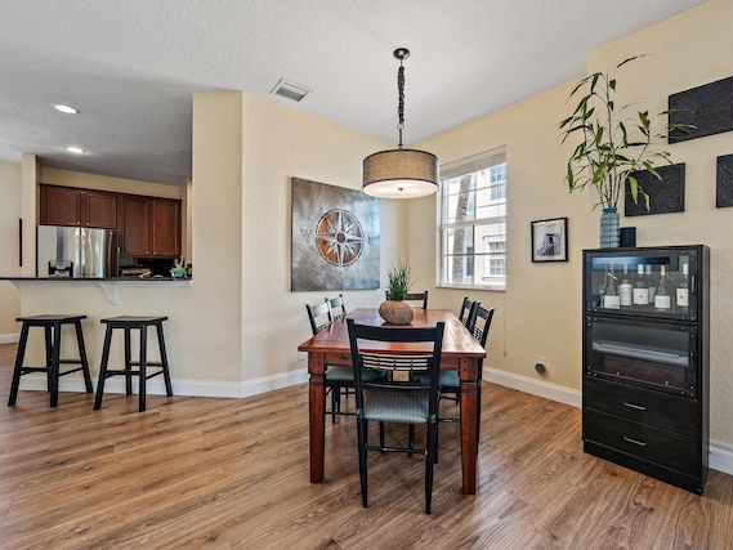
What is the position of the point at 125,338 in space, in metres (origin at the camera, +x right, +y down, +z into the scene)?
(-2.16, 0.57, 3.19)

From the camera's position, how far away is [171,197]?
21.8ft

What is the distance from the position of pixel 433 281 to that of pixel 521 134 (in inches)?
73.8

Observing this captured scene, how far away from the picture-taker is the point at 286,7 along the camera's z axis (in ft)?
7.04

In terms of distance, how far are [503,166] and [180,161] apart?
4624 mm

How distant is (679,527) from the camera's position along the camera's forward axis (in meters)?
1.49

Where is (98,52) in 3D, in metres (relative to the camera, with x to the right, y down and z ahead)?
(-1.98, -1.65, 2.63)

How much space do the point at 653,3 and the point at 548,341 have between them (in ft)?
8.19

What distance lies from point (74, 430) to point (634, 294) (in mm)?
3846

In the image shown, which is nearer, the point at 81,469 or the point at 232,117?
the point at 81,469

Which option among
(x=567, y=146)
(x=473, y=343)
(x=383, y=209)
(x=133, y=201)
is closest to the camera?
(x=473, y=343)

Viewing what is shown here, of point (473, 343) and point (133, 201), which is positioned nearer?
point (473, 343)

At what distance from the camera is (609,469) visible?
6.43ft

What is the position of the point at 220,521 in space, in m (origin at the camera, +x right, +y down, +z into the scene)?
(-0.67, 1.13, 1.61)

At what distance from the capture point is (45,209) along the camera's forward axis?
5401 mm

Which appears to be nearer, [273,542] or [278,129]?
[273,542]

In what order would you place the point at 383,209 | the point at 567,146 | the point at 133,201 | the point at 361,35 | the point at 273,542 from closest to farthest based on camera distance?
the point at 273,542 → the point at 361,35 → the point at 567,146 → the point at 383,209 → the point at 133,201

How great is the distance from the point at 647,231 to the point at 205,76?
3583 mm

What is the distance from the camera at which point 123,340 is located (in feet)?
10.8

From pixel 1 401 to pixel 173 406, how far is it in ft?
4.95

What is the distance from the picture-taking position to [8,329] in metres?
5.49

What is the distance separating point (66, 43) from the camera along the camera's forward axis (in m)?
2.53

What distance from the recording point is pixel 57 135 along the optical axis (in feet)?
14.2
